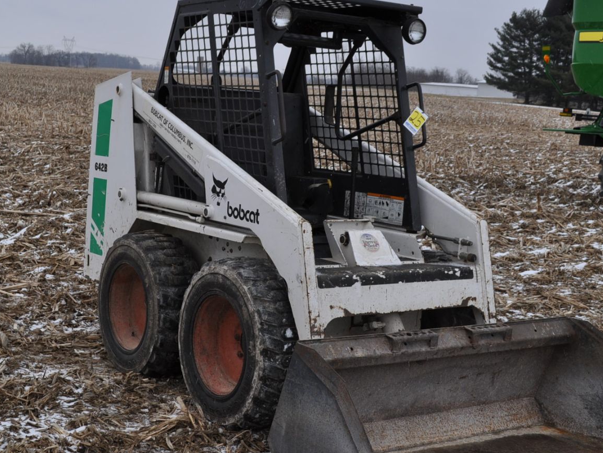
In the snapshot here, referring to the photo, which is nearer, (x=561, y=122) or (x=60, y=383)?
(x=60, y=383)

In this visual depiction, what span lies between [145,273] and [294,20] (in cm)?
157

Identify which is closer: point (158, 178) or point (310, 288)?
point (310, 288)

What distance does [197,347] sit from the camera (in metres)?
4.46

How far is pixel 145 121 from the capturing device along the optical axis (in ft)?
17.3

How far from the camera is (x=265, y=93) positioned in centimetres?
452

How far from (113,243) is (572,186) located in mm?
8241

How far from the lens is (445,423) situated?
13.6 ft

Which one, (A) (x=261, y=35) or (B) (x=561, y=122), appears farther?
(B) (x=561, y=122)

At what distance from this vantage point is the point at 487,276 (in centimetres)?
450

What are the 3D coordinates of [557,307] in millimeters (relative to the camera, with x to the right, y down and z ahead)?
(1849, 583, 6556)

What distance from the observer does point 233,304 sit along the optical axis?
4.14m

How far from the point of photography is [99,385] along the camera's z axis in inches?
190

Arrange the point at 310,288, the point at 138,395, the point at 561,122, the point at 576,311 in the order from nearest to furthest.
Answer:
the point at 310,288 → the point at 138,395 → the point at 576,311 → the point at 561,122

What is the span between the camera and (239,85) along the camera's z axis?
479 cm

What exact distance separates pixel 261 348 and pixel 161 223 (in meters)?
1.38

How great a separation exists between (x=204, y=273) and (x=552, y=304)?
321 cm

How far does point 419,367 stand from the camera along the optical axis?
405cm

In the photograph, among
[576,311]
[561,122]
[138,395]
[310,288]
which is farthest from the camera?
[561,122]

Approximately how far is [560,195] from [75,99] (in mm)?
15862

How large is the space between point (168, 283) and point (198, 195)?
0.50 m

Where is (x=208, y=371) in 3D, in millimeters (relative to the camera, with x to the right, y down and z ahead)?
(-461, 719, 4439)

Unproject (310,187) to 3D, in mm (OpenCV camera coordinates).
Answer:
(49, -216, 5051)
